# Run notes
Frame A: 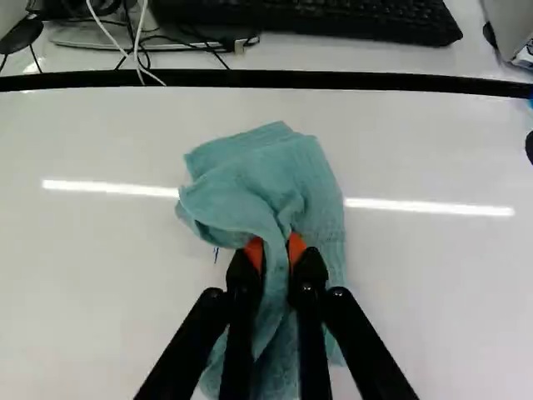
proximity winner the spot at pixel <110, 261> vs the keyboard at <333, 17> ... The spot at pixel <110, 261>
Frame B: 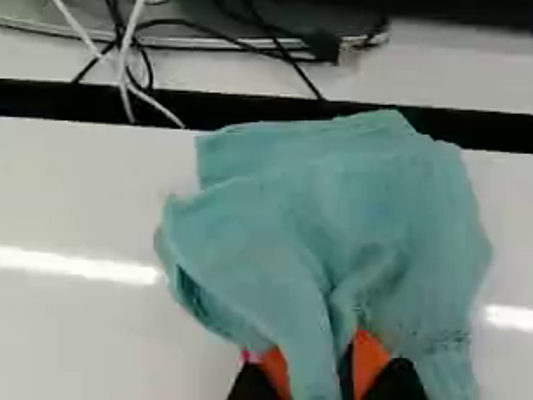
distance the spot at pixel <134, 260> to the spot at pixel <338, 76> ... 17.6 cm
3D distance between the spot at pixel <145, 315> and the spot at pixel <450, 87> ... 23.6 cm
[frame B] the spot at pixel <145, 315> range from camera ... 22.5 cm
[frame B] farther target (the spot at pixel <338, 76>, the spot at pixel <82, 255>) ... The spot at pixel <338, 76>
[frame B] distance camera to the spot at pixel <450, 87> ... 27.8 cm
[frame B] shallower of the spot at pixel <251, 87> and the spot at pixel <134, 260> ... The spot at pixel <134, 260>
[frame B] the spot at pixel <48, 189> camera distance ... 27.5 cm
